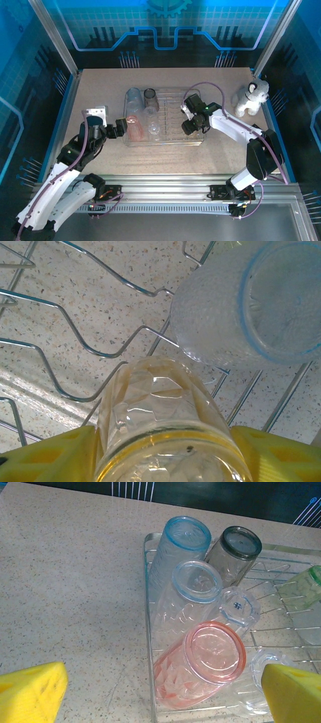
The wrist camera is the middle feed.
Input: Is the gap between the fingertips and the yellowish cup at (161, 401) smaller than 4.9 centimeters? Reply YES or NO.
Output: YES.
